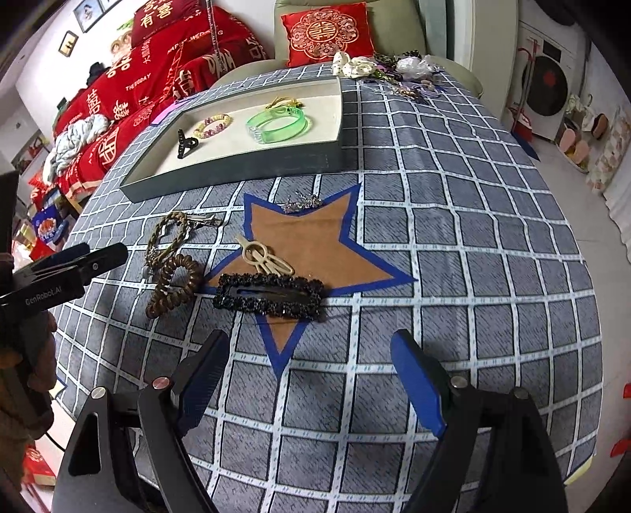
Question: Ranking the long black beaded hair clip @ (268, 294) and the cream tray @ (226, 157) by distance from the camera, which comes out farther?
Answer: The cream tray, it's more distant.

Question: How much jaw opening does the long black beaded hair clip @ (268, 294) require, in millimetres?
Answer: 27 millimetres wide.

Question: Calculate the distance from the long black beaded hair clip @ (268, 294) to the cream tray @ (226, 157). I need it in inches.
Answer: Just about 5 inches.

